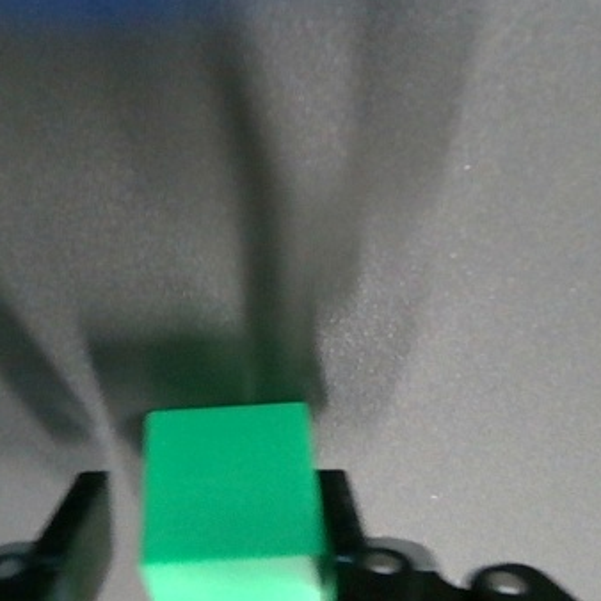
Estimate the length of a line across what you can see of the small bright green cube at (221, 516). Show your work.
Actual span ~ 3.4 cm
Edges: (143, 522), (320, 510)
Span in pixels = sqrt((320 - 143)**2 + (522 - 510)**2) = 177 px
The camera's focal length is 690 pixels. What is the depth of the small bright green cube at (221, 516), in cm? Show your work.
Depth = focal length * actual span / span in pixels = 690 * 3.4 / 177 = 13.3 cm
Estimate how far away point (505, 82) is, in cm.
9.7
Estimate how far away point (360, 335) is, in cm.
13.4
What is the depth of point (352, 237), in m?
0.116
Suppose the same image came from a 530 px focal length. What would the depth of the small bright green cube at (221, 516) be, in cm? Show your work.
Depth = focal length * actual span / span in pixels = 530 * 3.4 / 177 = 10.2 cm
